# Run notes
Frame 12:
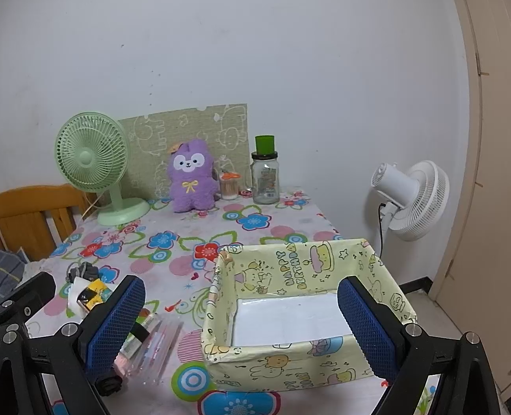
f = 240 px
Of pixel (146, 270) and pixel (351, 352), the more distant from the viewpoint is pixel (146, 270).
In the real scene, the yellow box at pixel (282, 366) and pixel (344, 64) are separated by 0.853 m, point to point.
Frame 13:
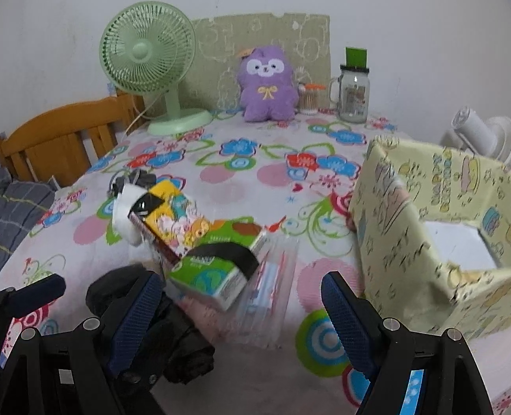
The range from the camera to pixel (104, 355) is 0.057 m.
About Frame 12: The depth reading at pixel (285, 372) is 0.180 m.
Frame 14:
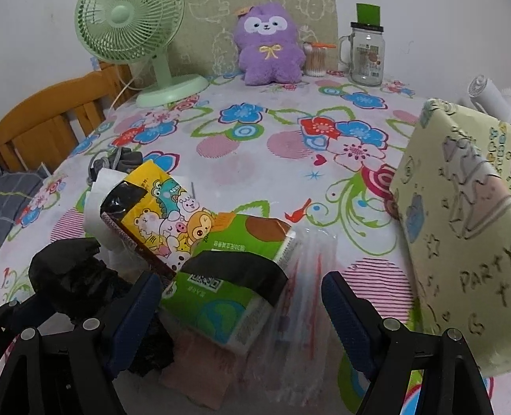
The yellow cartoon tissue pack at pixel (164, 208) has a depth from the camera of 0.145 m.
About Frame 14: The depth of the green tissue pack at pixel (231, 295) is 0.104 m.
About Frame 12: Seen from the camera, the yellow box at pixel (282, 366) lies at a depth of 0.174 m.
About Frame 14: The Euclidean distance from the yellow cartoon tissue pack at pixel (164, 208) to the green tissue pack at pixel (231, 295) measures 0.073 m.
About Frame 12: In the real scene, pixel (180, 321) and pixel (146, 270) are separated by 0.158 m, point to point.
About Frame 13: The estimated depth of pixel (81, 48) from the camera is 0.509 m.
